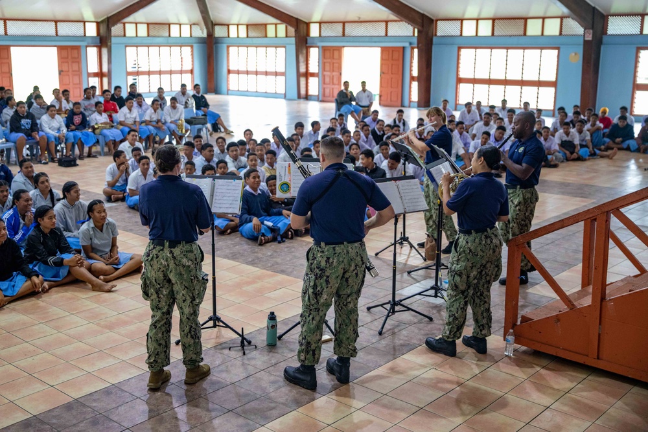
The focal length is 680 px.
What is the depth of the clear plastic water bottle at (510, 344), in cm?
537.9
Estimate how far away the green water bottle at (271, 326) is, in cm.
553.1
